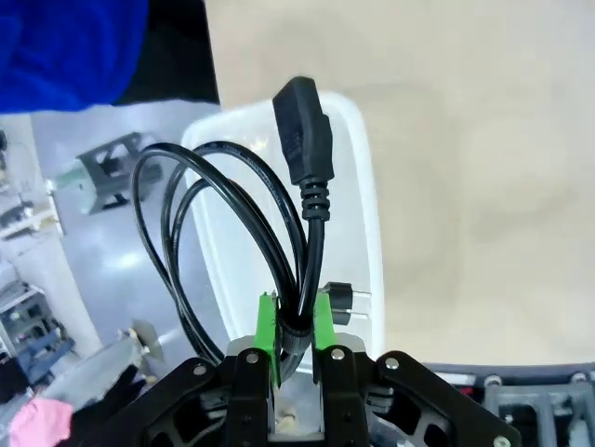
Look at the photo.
From the point at <360, 296>, how far is the point at <100, 134>, in m? Number only.
2.10
Which one is farther, camera-wise: the point at <565, 189> or the point at <100, 134>?
point at <100, 134>
What's the depth of the point at <338, 358> in this frame, in m? Number only.
0.10
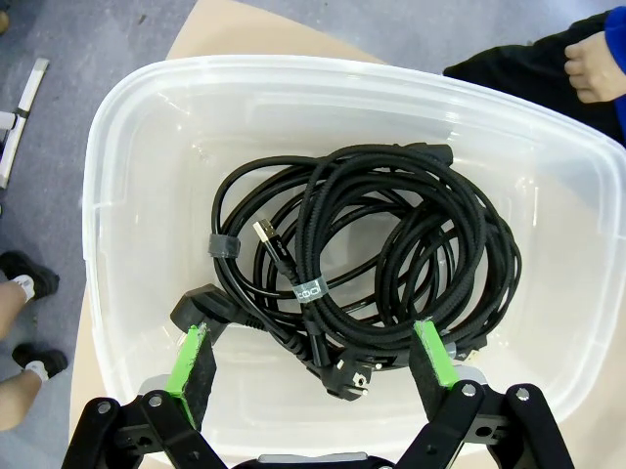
From the point at <230, 85>, how far is the box at <128, 176>, in m? Number only.
0.07
Which one is farther, camera-wise: the point at <372, 136> or the box at <128, 176>?
point at <372, 136>
What's the depth of the point at <91, 234> in this frame, in m? Number only.
0.14
